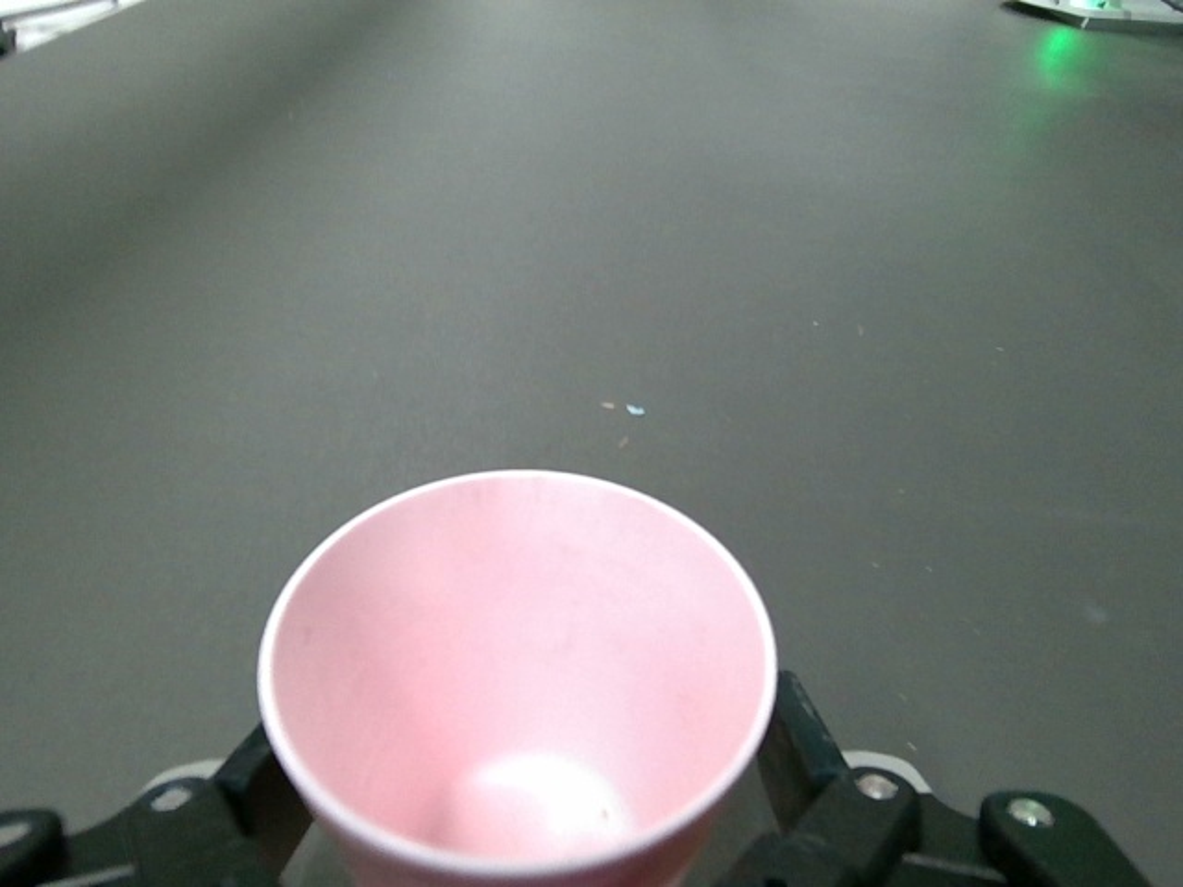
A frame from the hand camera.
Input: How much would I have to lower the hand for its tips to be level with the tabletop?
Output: The tips are 1.6 cm up.
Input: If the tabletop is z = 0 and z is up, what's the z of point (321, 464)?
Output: Its height is 0.0 cm.
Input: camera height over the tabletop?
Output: The camera is at 17.5 cm.
